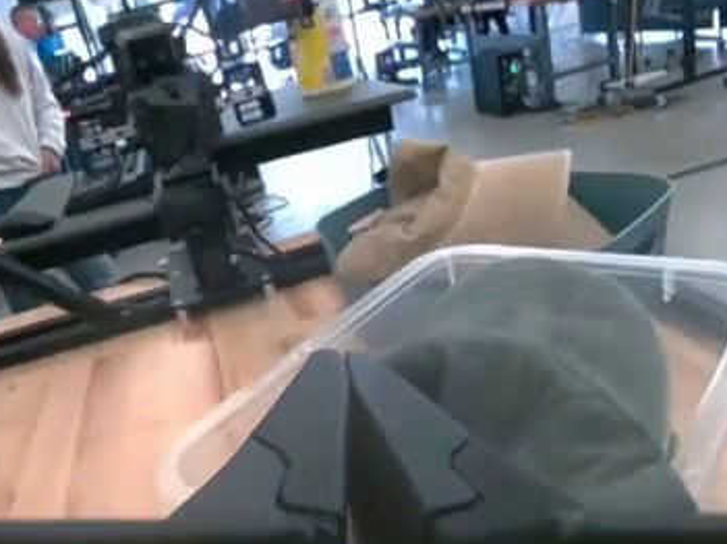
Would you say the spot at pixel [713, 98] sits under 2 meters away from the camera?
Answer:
No
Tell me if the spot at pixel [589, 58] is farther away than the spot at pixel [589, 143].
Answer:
Yes
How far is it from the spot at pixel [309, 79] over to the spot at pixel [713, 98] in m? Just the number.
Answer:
3.93
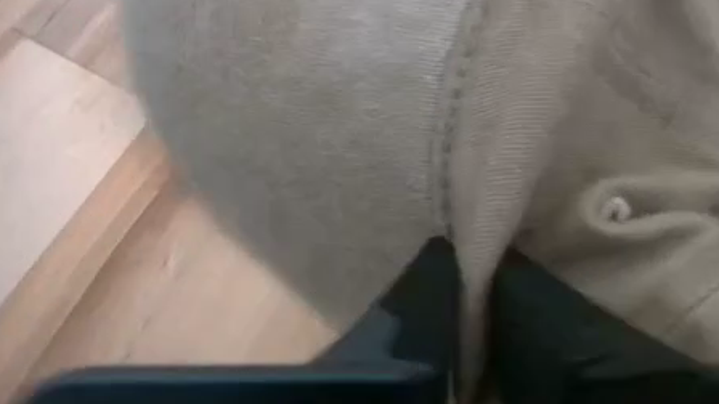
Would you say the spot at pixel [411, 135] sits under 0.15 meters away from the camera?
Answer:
Yes
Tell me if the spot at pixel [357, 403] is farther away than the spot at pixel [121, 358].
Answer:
No
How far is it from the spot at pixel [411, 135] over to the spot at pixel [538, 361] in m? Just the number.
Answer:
0.05
